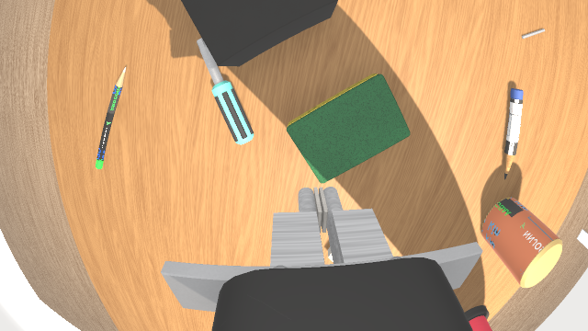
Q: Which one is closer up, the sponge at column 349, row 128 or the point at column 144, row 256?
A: The sponge at column 349, row 128
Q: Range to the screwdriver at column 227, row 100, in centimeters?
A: Around 20.7 cm
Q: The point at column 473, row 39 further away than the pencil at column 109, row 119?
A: No
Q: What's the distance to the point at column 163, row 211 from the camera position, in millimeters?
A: Around 282 mm
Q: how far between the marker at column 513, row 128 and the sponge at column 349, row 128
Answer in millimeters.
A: Around 206 mm
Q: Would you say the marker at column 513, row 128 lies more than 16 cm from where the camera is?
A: Yes
